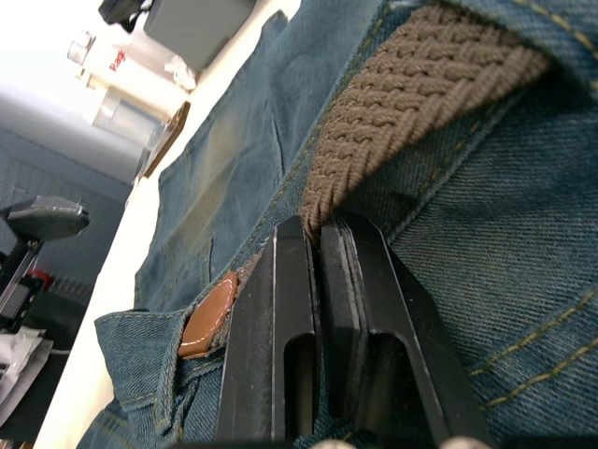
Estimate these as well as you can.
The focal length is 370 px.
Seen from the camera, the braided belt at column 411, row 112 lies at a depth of seven centimetres.
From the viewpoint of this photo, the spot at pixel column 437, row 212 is nine centimetres away.
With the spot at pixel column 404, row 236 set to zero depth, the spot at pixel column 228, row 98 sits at thirty-two centimetres.
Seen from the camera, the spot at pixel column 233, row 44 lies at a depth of fifty-nine centimetres.
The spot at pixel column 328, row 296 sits six centimetres from the camera.
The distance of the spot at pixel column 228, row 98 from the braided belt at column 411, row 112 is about thirty-eight centimetres.
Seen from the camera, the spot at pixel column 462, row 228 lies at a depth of eight centimetres.
